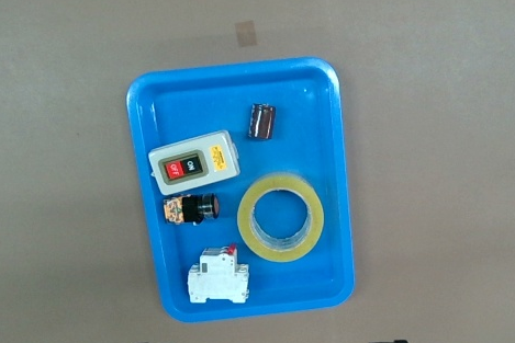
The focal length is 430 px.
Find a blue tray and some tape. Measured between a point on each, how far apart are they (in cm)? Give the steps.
Blue tray: at (178, 104), depth ≈ 54.9 cm
Tape: at (273, 249), depth ≈ 55.2 cm
Gap in the image plane ≈ 22.4 cm
Depth gap = 55.2 − 54.9 = 0.3 cm
Distance = √(gap in the image plane² + depth gap²) = √(22.4² + 0.3²) = 22.4 cm
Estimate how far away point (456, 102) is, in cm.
56.8
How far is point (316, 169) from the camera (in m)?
0.577
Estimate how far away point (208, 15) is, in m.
0.529
